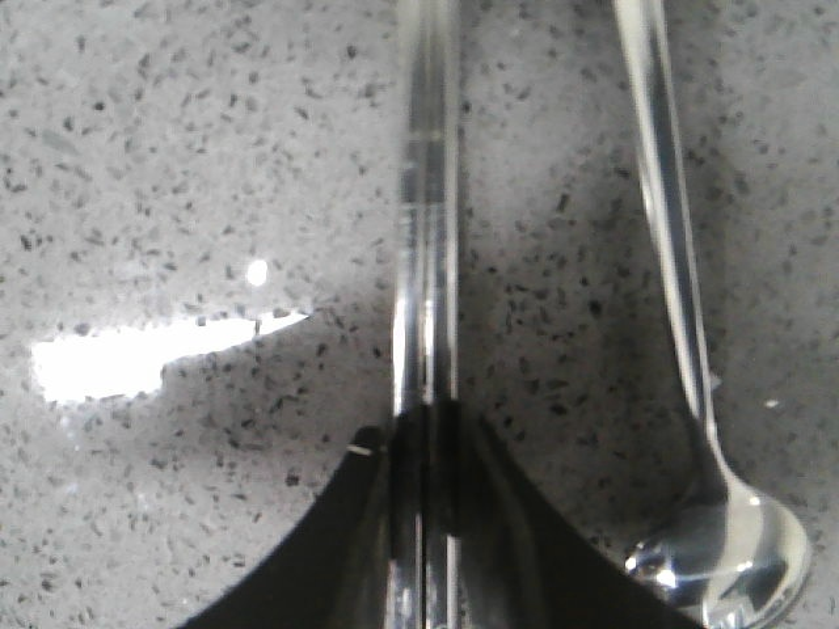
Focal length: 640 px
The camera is 5 inches above the countertop.
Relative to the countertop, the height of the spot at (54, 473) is 0 inches.
